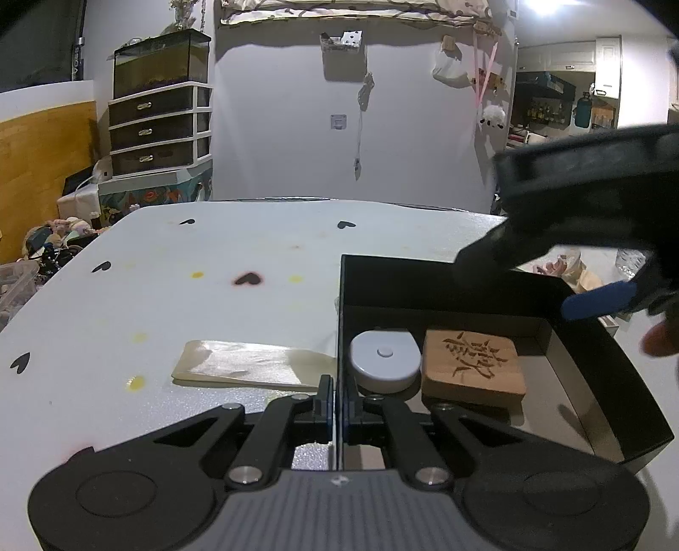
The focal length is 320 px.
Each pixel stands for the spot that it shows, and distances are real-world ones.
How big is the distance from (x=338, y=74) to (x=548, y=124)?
274.2 centimetres

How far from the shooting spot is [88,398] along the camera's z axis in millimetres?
175

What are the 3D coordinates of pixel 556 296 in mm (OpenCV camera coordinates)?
(191, -11, 230)

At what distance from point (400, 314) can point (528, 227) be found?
0.516ft

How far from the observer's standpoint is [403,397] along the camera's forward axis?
203mm

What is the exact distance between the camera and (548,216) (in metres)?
0.09

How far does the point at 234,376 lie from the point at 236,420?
0.13 m

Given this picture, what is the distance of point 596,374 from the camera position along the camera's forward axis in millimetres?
174

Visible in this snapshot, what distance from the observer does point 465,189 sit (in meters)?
1.12

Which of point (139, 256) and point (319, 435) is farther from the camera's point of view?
point (139, 256)

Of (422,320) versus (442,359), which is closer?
(442,359)

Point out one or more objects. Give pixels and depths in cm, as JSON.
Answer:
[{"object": "grey round tape measure", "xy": [384, 354], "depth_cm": 21.4}, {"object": "black open box", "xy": [603, 365], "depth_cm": 16.8}, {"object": "pearly flat card", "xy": [251, 365], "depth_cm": 21.8}, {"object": "carved wooden block", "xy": [473, 365], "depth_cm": 20.4}]

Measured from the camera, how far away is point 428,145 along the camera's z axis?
1027mm

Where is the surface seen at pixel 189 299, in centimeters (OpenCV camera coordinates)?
(-14.5, -1.0, 28.5)

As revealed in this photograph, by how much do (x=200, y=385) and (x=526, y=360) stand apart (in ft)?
0.86

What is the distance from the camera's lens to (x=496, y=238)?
0.11 m

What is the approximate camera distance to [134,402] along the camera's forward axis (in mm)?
182

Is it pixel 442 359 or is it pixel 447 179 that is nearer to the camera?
pixel 442 359
